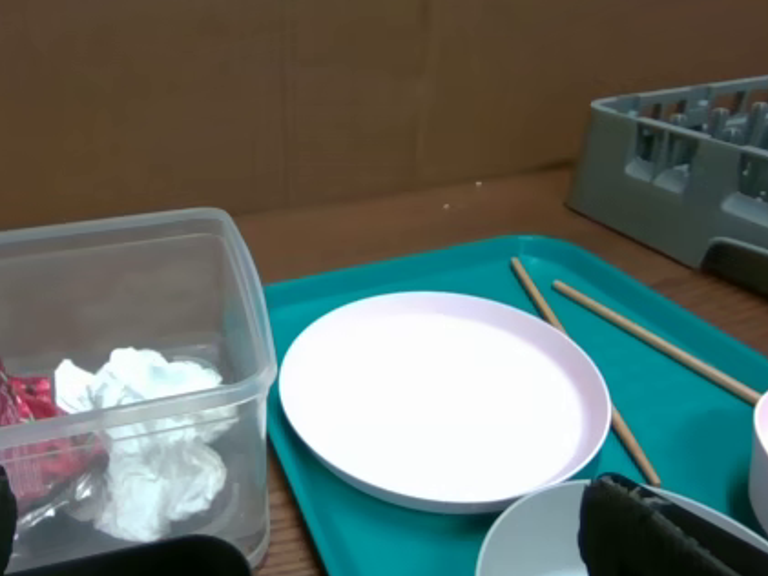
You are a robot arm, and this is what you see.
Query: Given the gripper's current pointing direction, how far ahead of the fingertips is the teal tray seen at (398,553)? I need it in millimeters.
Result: approx. 120 mm
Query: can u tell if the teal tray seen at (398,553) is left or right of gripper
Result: right
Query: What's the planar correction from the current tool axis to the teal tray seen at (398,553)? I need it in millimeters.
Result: 46 mm to the right, then 157 mm down
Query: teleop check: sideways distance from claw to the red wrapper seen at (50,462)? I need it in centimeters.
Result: 9.3 cm to the left
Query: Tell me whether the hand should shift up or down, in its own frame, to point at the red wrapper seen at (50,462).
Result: down
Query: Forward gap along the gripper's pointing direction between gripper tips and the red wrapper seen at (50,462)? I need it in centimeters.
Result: approx. 9.9 cm
